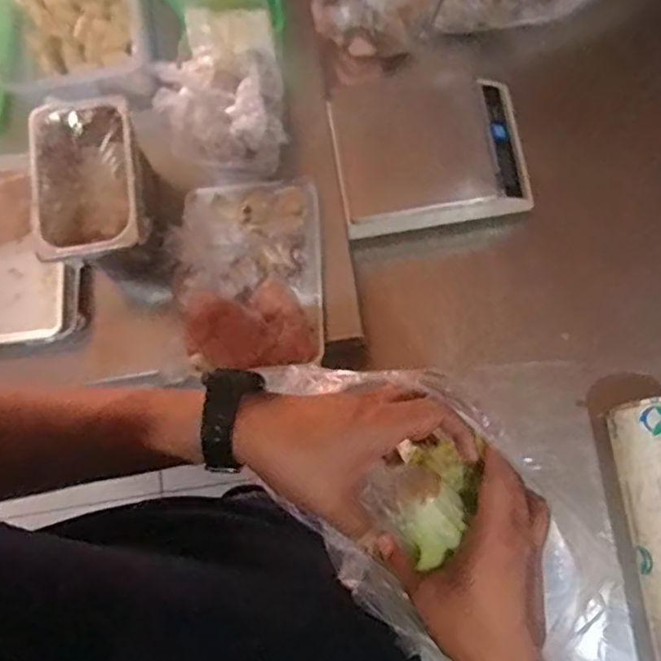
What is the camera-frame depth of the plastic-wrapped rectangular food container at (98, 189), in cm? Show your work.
Opposite edges: (92, 98), (92, 263)
Actual size across the line of sight ≈ 17.3 cm
Size in the image = 263 − 98 = 165 px
Focal length ≈ 630 px
Depth = focal length × actual size ÷ size in the image = 630 × 17.3 ÷ 165 = 66.1 cm
